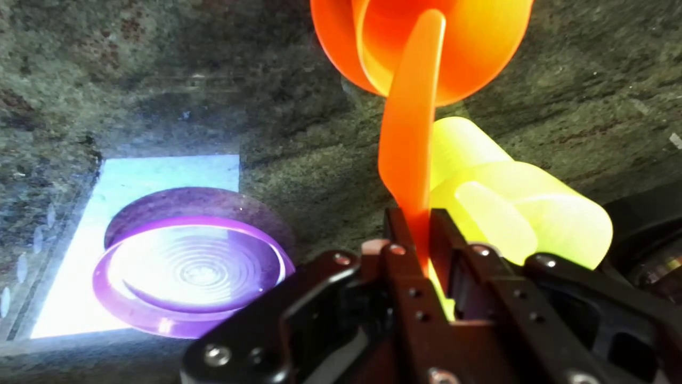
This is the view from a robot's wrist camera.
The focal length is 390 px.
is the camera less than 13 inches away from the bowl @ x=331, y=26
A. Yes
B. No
A

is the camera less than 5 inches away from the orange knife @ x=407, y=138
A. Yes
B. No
B

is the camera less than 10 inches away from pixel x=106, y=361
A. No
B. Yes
A

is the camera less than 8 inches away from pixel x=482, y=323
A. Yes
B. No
A

